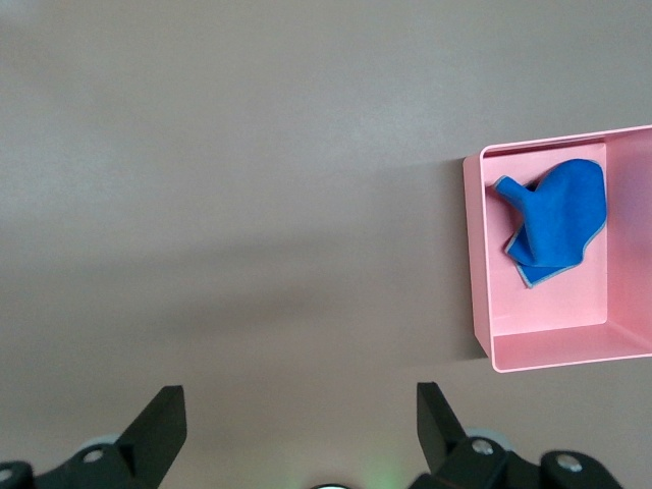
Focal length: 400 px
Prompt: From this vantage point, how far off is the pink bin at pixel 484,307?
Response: 57.4 centimetres

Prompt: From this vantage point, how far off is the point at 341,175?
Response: 61.8 centimetres

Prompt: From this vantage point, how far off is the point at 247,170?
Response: 62.0 centimetres

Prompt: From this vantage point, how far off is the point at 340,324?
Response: 66.0 centimetres

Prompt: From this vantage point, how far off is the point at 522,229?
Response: 60.2 centimetres

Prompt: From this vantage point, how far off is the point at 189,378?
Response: 68.3 centimetres

